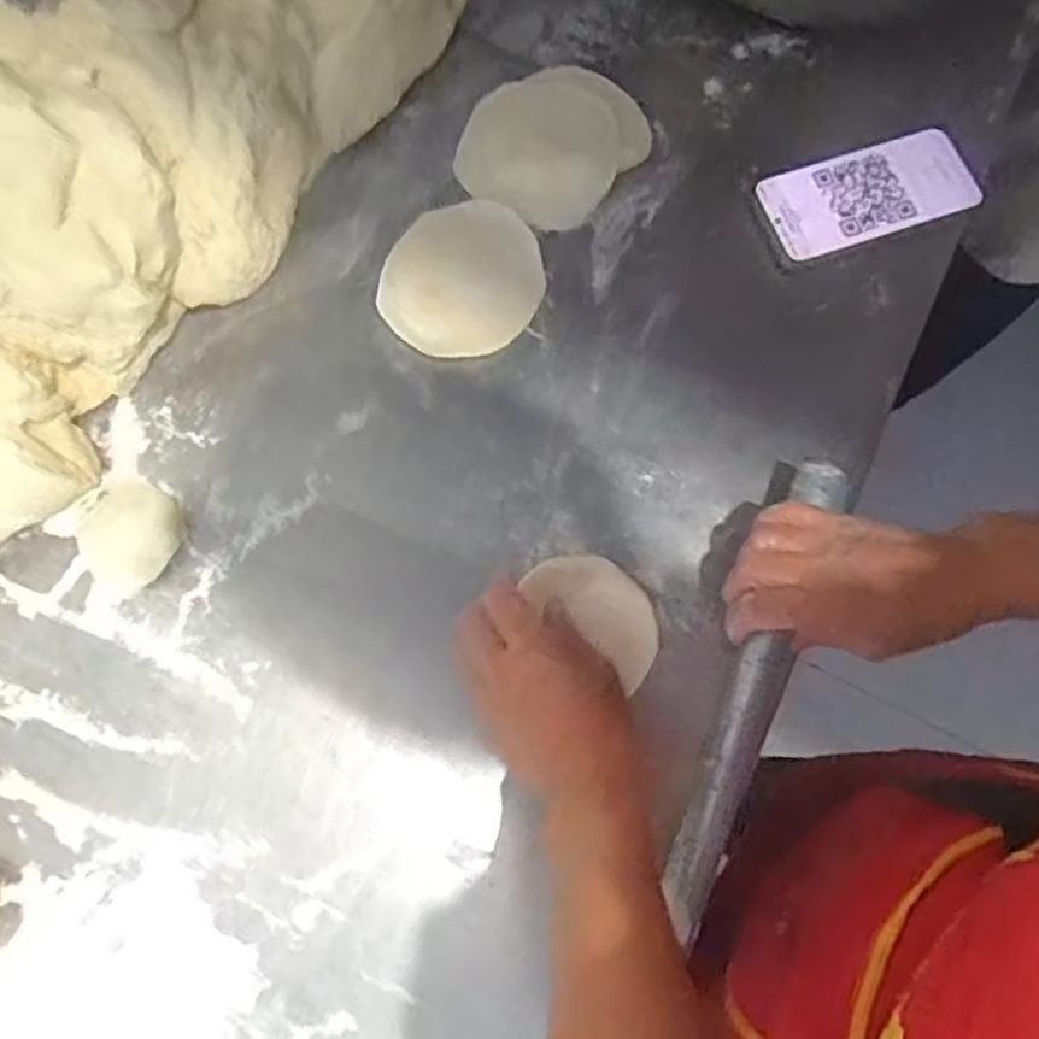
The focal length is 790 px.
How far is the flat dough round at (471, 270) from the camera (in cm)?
54.4
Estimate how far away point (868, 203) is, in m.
0.562
